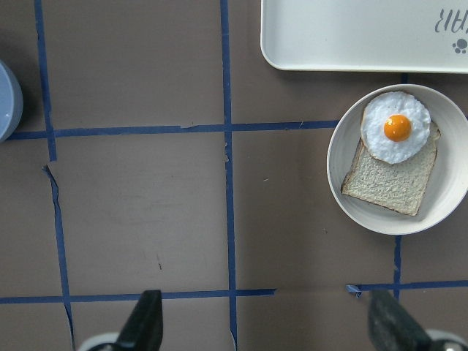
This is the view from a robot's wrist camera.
Prompt: what's the in-plane offset to the plate located at (447, 184) from the tool tip's line
(in inches)
Response: right 11.0 inches / up 0.5 inches

Prompt: How far forward, along the gripper's axis, is the plate located at (447, 184) from the tips of the jaws (inches)?
Response: about 12.4 inches

